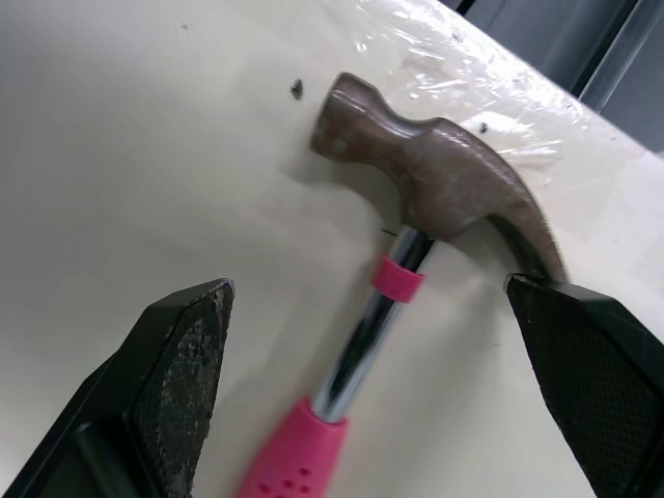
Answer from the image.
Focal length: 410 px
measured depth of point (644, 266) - 11 centimetres
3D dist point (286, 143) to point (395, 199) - 3 centimetres
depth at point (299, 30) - 10 centimetres
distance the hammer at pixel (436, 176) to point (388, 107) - 2 centimetres
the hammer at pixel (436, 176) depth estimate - 9 centimetres
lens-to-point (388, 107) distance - 10 centimetres
